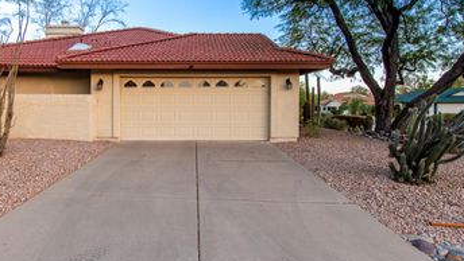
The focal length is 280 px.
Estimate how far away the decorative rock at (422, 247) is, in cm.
329.0
